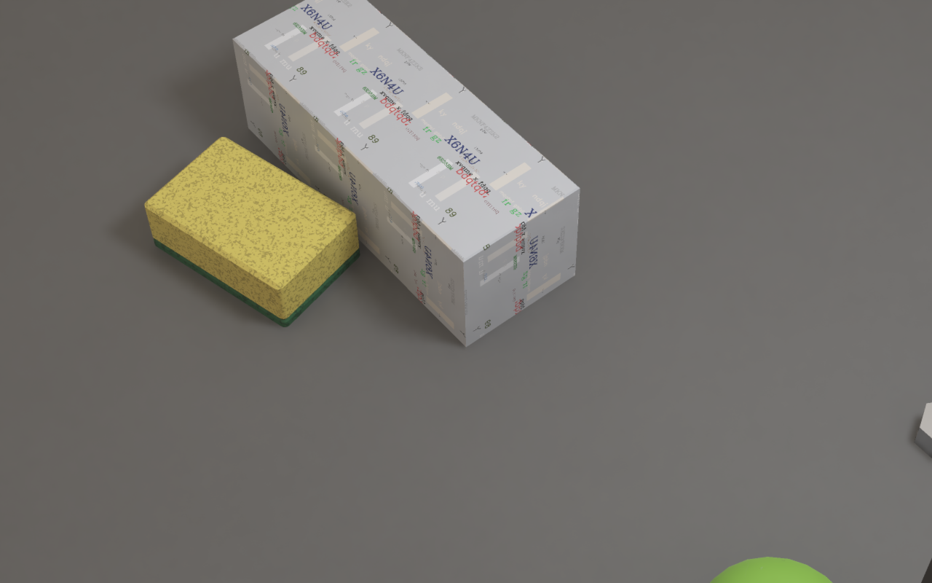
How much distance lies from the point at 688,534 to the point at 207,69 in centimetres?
40.0

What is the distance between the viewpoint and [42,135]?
3.005 feet

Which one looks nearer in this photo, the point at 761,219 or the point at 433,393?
the point at 433,393

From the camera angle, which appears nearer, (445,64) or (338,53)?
(338,53)

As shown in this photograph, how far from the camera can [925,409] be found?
77.7 centimetres

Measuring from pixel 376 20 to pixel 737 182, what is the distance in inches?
8.43

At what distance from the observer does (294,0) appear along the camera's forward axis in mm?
981

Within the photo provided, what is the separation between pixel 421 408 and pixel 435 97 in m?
0.160

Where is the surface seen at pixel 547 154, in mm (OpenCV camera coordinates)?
(45, -76, 900)

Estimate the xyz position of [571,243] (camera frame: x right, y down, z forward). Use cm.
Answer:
(5.3, -2.5, 82.2)

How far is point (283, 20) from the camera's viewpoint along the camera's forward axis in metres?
0.868

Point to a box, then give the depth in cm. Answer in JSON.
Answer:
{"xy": [411, 161], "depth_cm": 80.4}

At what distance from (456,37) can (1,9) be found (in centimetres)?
27.7

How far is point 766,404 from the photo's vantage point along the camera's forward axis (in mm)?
797

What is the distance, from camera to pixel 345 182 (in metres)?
0.836

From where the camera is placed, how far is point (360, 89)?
0.836 m

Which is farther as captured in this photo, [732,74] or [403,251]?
[732,74]

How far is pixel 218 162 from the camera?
85.4 centimetres
